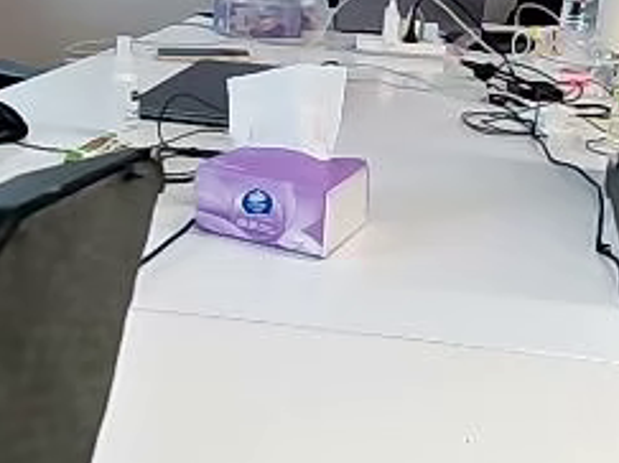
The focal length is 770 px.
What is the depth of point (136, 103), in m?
1.015
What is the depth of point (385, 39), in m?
1.542
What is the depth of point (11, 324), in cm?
6.6
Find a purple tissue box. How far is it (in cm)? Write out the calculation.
Position in the image: (276, 197)
Opposite edges: (274, 245), (286, 152)
Apparent size = √((286 − 274)² + (245 − 152)²) = 94 px
Real size ≈ 7.6 cm
Depth = focal length × real size / apparent size = 770 × 7.6 / 94 = 62.3 cm
